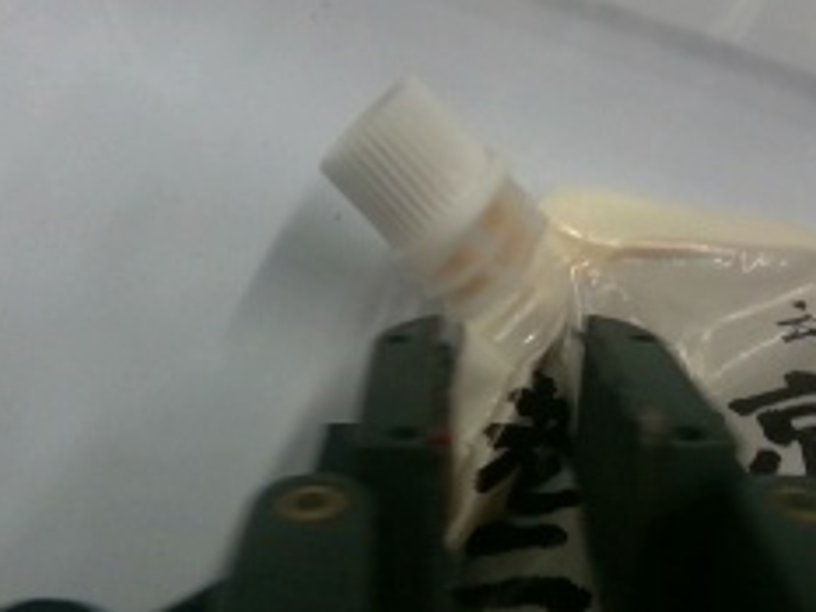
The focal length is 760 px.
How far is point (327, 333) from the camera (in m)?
0.11
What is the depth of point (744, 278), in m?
0.11
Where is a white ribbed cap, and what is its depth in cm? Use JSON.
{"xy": [418, 176], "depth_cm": 8.7}
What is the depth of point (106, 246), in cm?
11.6
